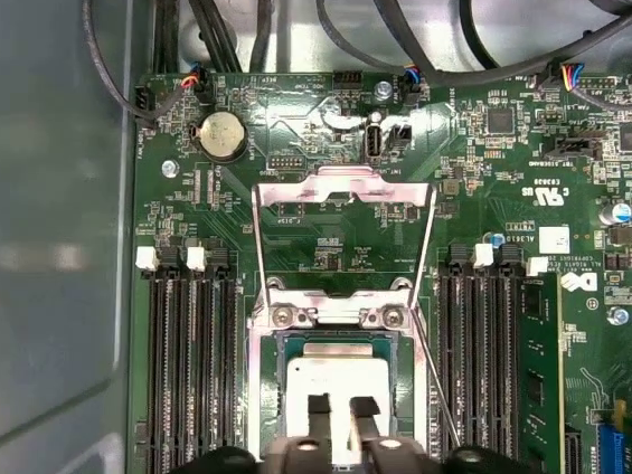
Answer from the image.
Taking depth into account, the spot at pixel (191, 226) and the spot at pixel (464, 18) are 6.2 in apart.
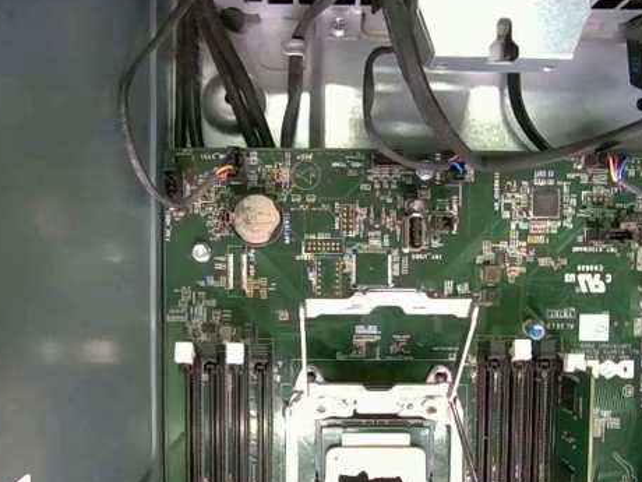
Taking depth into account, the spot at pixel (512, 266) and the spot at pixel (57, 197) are 6.9 in apart.
